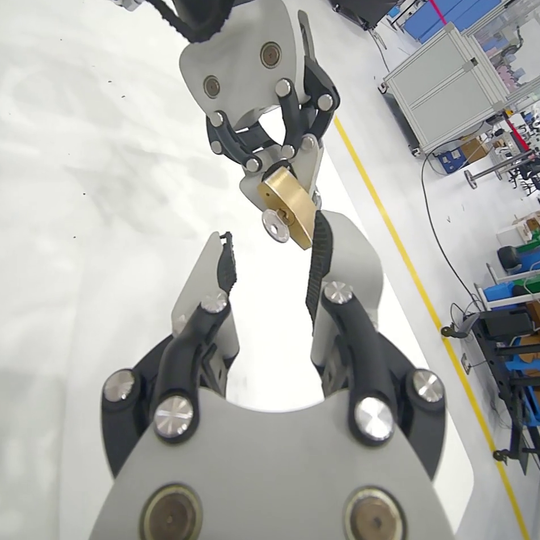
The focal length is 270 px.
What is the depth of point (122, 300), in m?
0.246
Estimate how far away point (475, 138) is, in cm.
300.6
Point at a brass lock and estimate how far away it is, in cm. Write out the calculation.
Position in the image: (282, 193)
Edge pixels: (281, 218), (309, 196)
Size in pixels = √((309 − 281)² + (218 − 196)²) = 36 px
True size ≈ 2.2 cm
Depth = focal length × true size / size in pixels = 270 × 2.2 / 36 = 16.5 cm
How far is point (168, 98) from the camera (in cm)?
36.1
